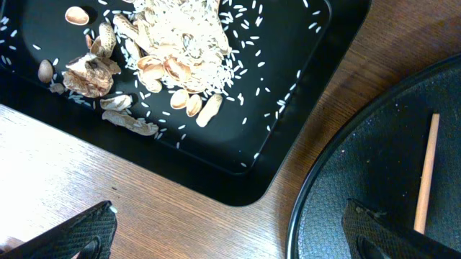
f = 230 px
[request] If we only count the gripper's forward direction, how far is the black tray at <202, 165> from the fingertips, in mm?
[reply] 110
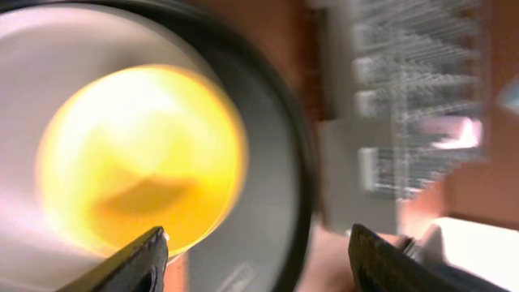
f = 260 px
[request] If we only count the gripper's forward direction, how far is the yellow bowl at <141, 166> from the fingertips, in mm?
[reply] 104
